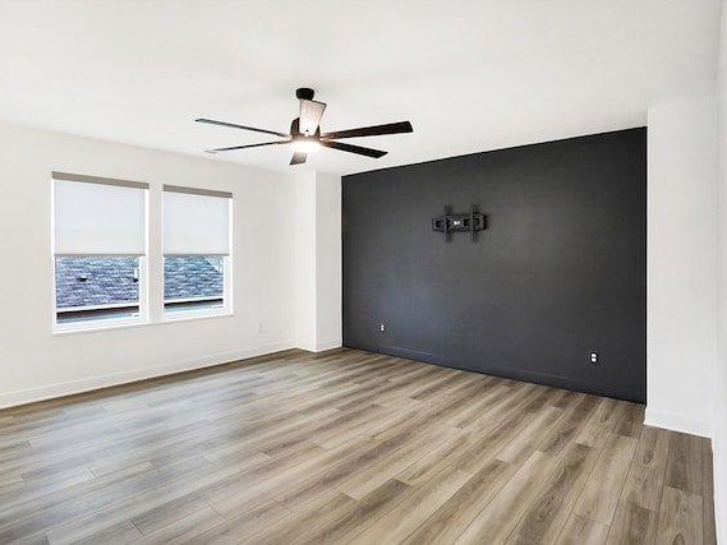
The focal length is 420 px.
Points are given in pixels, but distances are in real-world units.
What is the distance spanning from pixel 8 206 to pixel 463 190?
4785mm

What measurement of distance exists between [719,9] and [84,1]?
124 inches

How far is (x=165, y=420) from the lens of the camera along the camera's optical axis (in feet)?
11.9

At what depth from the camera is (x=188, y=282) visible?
549cm

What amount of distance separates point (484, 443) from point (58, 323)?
4.38 metres

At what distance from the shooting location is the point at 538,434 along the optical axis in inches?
133

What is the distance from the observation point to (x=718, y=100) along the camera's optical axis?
2.79m

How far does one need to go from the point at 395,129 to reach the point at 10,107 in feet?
10.6

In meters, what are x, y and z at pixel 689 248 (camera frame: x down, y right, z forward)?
(-0.19, 2.60, 3.39)

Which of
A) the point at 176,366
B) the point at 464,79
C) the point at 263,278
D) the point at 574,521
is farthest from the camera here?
the point at 263,278

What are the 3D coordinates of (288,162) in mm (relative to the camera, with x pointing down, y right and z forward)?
(-1448, -995, 5551)

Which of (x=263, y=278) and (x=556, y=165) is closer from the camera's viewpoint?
(x=556, y=165)

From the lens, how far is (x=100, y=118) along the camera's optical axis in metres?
3.75

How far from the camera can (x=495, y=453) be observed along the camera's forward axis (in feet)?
9.97

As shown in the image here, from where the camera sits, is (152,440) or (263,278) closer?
(152,440)

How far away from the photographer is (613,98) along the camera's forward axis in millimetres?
3328

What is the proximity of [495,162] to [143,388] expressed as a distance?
4.68 m

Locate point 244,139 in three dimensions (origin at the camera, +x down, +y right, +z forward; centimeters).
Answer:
(-142, -127, 450)

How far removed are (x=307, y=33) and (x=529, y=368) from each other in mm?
4029

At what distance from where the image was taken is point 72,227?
14.5 ft

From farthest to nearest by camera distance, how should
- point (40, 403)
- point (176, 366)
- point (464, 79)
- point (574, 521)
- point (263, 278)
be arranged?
point (263, 278), point (176, 366), point (40, 403), point (464, 79), point (574, 521)

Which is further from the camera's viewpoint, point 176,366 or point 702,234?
point 176,366

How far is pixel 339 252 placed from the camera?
6.57 m
